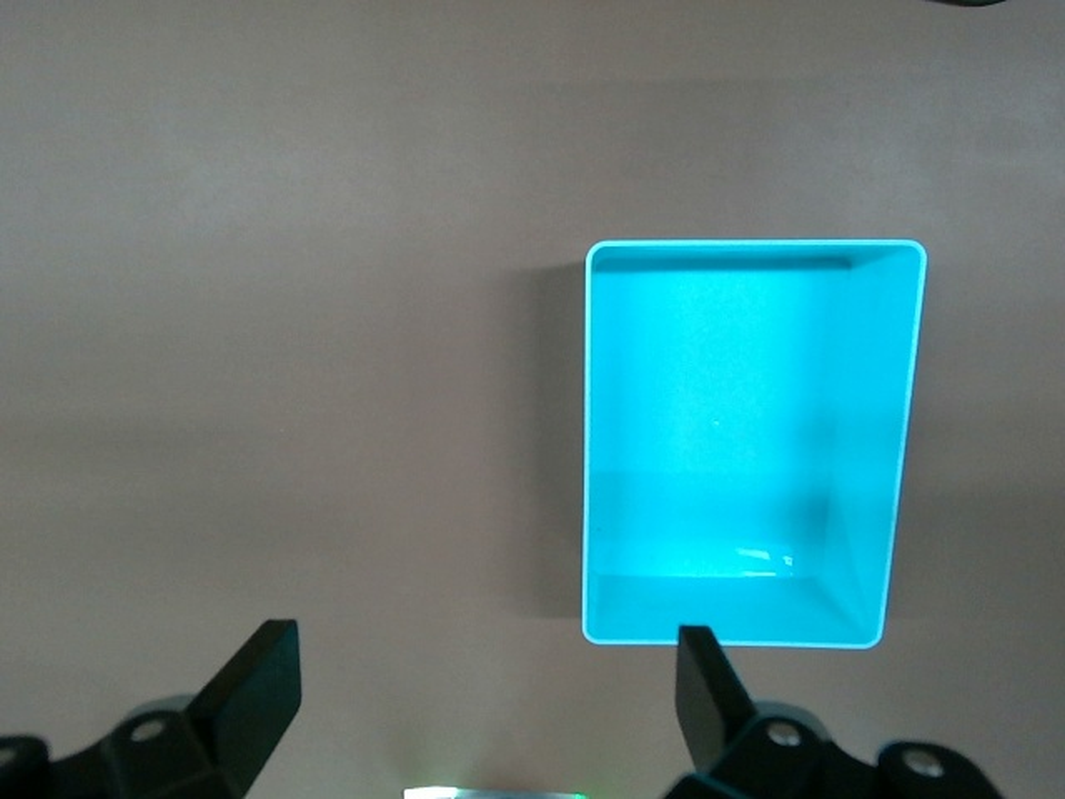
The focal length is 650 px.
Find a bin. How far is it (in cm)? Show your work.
Pixel: (749, 616)
Edge pixels: (585, 442), (905, 444)
Apparent size = sqrt((905 - 585)^2 + (444 - 442)^2) = 320 px
Physical size: about 24.6 cm
Depth = focal length * physical size / apparent size = 650 * 24.6 / 320 = 50.0 cm
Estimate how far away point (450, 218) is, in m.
0.533
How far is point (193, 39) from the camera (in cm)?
51.4
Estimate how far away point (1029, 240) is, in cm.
51.2
